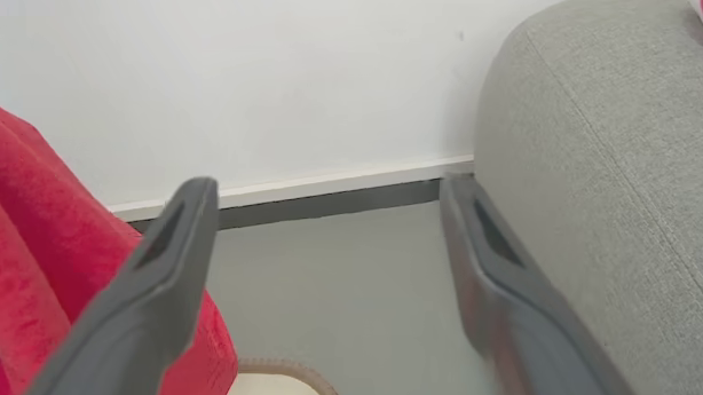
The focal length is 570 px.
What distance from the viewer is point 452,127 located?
2.442 feet

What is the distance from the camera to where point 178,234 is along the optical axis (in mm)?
103

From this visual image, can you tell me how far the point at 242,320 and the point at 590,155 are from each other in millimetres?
478

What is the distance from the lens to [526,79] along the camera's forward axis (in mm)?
486

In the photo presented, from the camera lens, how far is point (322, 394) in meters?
0.462

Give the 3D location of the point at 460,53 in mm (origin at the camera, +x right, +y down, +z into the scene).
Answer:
(134, -176, 682)

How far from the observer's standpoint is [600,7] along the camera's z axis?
0.492m

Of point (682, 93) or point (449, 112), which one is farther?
point (449, 112)

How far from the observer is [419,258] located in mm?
745

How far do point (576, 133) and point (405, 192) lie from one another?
1.345ft

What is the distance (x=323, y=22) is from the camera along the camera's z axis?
25.70 inches

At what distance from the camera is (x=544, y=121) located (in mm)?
443

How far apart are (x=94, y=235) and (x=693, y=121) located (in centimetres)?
35.3

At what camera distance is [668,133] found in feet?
1.160

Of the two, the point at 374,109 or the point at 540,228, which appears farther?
the point at 374,109

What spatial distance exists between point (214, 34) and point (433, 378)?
46.4cm

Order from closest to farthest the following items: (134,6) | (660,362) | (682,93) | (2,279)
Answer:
(2,279) < (660,362) < (682,93) < (134,6)

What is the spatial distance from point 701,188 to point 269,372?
362mm

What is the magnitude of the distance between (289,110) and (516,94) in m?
0.321

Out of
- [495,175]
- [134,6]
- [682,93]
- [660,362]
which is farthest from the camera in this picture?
[134,6]

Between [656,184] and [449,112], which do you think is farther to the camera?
[449,112]

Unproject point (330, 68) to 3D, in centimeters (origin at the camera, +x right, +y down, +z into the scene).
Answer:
(-2.5, -15.9, 68.7)

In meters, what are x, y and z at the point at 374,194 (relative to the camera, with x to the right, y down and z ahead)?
(0.034, -0.005, 0.804)
